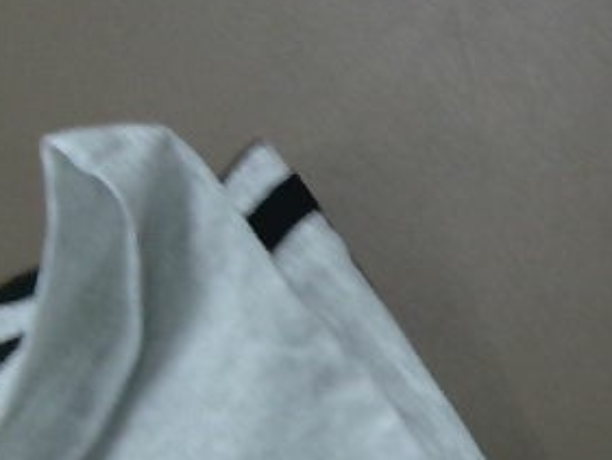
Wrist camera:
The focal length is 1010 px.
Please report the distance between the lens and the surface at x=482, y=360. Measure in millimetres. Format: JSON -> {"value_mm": 238}
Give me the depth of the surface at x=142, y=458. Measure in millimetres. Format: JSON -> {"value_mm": 260}
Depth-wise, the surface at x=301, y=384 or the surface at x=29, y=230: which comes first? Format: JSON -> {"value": "surface at x=301, y=384"}
